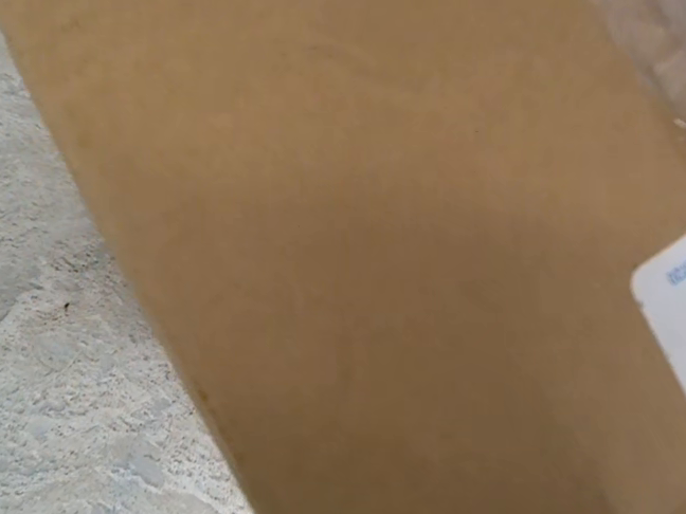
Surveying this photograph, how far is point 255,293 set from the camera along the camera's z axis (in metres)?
0.094

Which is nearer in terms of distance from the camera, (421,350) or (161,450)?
(421,350)

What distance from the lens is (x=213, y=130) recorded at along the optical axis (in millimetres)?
96

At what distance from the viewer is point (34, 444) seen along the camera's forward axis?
0.639 ft

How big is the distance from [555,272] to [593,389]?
0.016 meters

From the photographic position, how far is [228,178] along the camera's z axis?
3.77 inches

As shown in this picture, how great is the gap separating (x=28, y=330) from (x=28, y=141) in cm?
5.3

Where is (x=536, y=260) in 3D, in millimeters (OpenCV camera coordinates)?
(27, 1, 103)

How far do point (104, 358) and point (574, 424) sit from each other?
145mm

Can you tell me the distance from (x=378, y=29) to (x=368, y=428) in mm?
54

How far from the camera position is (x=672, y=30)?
0.114 meters

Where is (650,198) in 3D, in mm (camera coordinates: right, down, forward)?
(46, -8, 109)

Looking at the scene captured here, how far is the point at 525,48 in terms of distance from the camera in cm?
10.9

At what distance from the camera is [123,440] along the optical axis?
20.1cm

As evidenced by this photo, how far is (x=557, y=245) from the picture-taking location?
0.104 m

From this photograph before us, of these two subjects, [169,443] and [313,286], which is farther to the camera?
[169,443]

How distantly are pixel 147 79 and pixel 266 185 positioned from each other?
2.1cm

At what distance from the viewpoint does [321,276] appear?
0.314ft

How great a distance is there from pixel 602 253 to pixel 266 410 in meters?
0.053

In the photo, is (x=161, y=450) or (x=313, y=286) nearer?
(x=313, y=286)

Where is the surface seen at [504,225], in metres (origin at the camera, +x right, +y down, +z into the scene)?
(0.023, -0.004, 0.103)
